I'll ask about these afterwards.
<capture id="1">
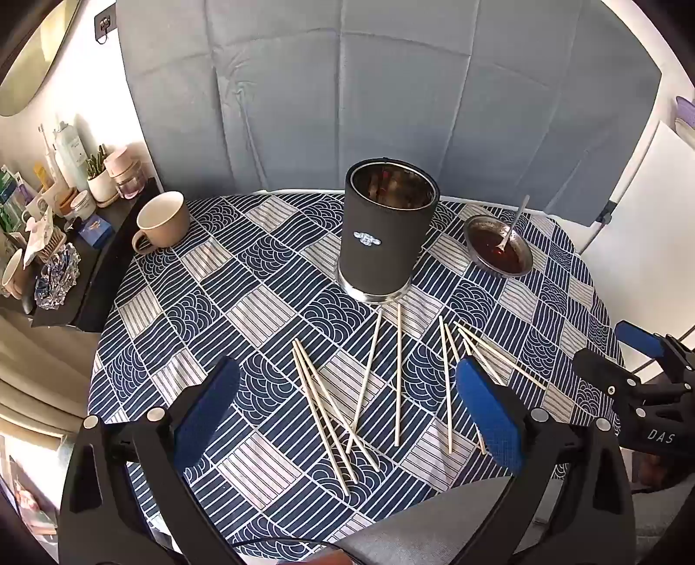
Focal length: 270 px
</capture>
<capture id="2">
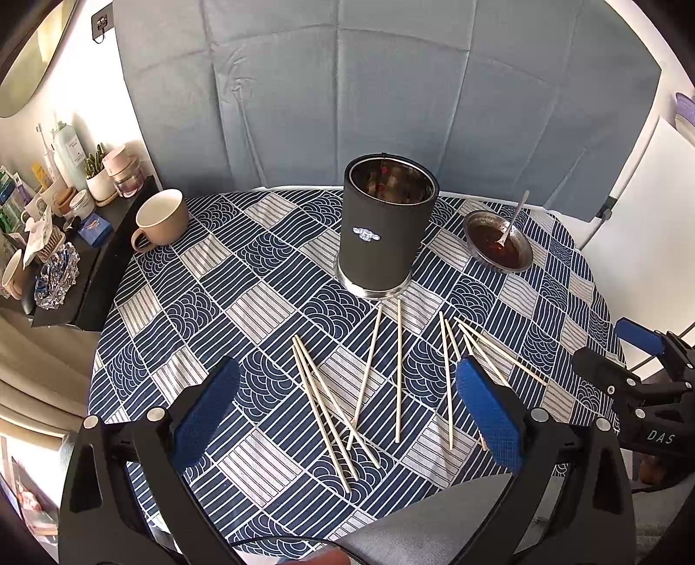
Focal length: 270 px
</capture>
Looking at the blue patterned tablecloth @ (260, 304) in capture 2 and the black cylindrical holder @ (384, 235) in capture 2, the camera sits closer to the black cylindrical holder.
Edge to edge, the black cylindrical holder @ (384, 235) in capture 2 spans 0.098 metres.
